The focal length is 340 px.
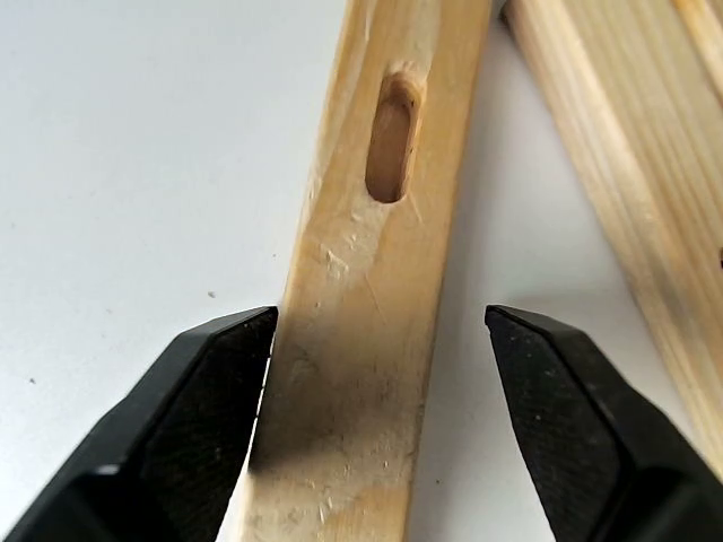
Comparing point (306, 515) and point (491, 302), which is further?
point (491, 302)

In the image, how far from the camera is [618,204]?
10.7 cm

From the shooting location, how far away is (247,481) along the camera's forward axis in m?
0.08

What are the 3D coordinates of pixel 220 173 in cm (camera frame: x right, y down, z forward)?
(-4.8, -3.8, 10.9)

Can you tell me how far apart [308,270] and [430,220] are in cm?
3.5

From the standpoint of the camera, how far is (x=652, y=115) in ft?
0.33

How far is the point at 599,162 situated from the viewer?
4.25 inches

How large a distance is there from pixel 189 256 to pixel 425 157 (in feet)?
0.25

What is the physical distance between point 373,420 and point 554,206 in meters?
0.09

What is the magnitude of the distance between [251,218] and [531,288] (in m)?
0.09

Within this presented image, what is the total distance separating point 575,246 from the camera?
4.62 inches

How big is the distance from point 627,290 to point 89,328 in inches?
6.82

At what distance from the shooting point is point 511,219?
0.375 feet

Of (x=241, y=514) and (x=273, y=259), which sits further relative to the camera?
(x=273, y=259)

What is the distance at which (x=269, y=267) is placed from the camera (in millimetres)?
108

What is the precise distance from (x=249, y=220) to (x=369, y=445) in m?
0.08

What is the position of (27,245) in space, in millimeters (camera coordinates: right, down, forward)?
(-103, -14, 102)

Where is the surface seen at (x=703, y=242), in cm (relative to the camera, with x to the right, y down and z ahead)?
(9.6, -1.5, 9.8)

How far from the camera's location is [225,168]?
10.9 cm

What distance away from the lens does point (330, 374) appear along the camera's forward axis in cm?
8.3
